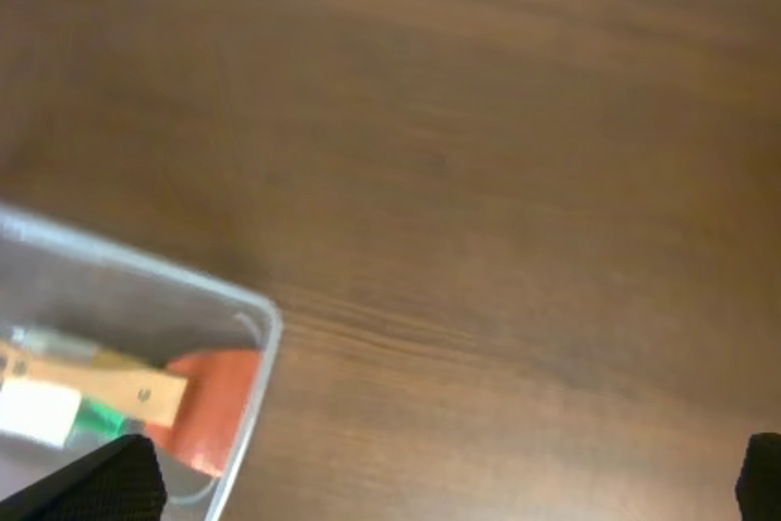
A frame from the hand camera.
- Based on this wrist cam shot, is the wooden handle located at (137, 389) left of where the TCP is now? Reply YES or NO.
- YES
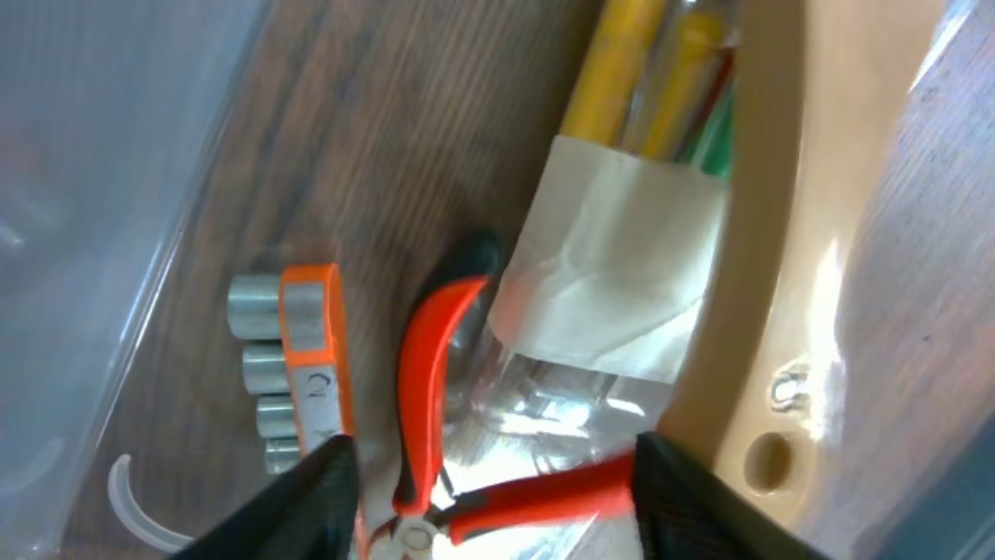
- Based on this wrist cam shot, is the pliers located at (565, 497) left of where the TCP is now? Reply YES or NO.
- NO
